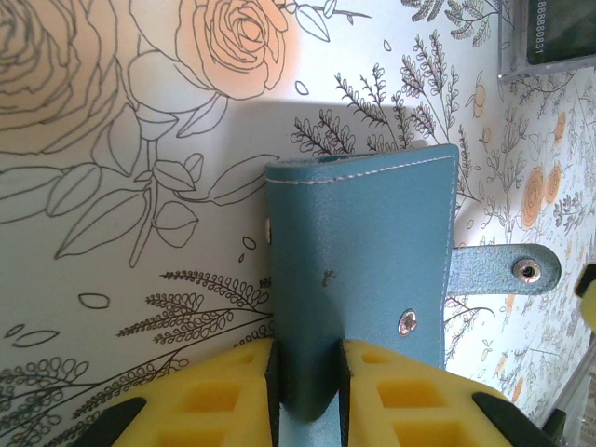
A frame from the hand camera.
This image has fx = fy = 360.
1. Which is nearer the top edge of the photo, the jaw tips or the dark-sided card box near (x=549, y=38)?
The dark-sided card box near (x=549, y=38) is closer to the top edge than the jaw tips.
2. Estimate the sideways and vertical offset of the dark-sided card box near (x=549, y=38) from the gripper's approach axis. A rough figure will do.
The gripper should go 0.10 m to the right and 0.08 m up.
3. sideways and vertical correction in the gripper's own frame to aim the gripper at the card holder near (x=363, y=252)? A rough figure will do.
To line the gripper up with the card holder near (x=363, y=252) in its own frame, it should move 0.01 m to the right and 0.03 m up.
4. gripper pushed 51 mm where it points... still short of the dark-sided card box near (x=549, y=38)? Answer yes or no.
Yes
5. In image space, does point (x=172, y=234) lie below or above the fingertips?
Point (x=172, y=234) appears above the fingertips in the picture.
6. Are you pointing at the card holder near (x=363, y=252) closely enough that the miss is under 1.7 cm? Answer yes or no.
No
